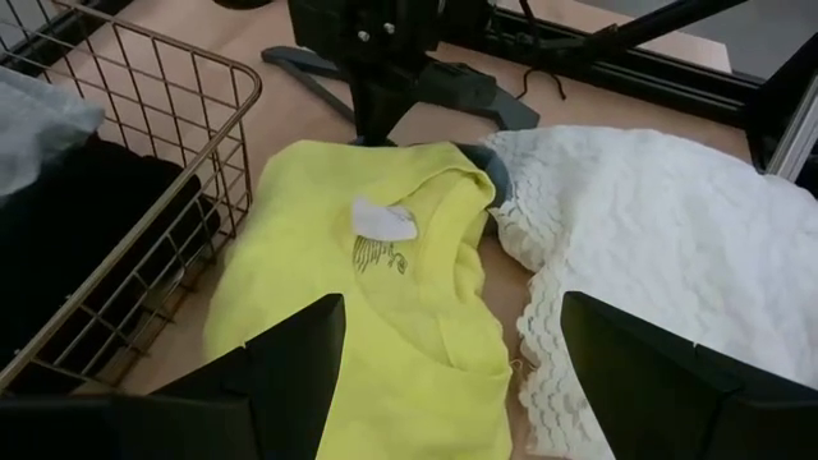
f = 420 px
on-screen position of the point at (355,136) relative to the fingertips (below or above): Above
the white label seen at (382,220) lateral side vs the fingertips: Left
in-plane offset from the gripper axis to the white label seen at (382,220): 3.1 cm left and 3.5 cm down
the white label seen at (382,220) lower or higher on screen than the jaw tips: Higher
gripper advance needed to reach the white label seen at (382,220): 18.0 cm
